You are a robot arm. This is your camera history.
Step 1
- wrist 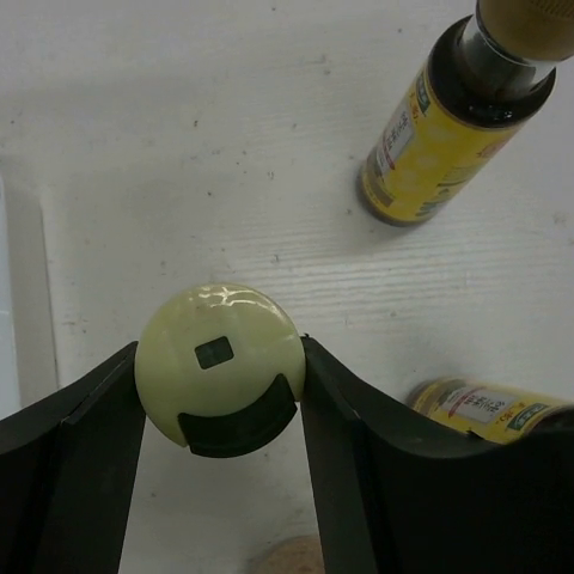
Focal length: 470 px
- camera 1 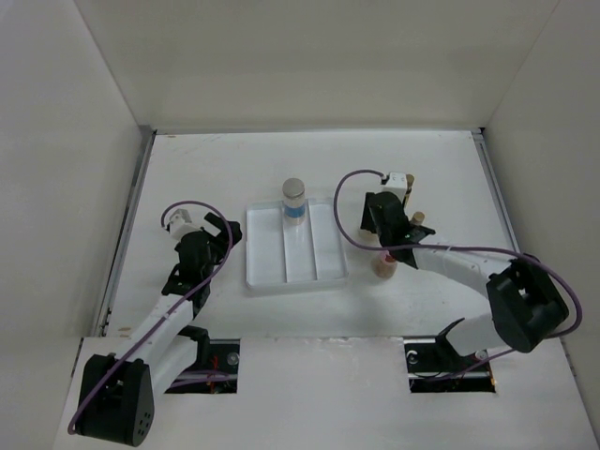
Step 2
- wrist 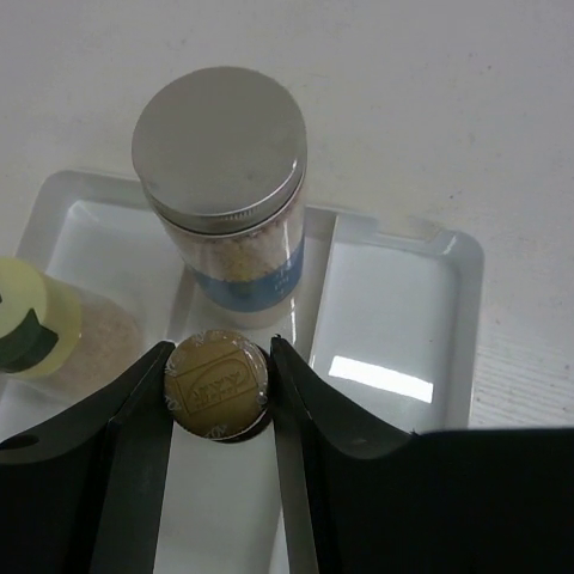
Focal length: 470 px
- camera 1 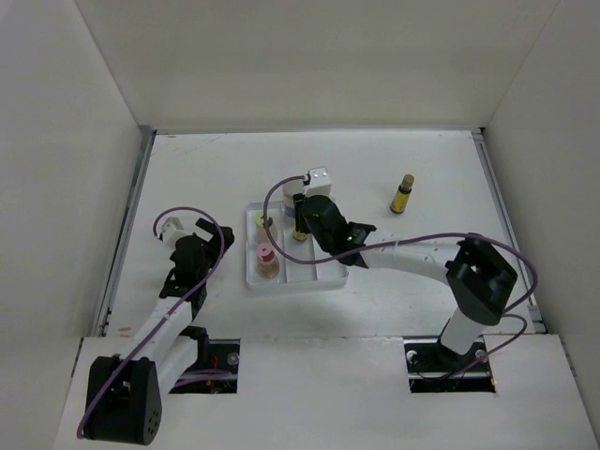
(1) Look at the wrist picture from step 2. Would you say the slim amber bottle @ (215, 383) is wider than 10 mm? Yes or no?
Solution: yes
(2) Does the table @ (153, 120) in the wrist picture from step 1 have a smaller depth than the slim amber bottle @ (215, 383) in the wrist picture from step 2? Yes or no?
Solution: no
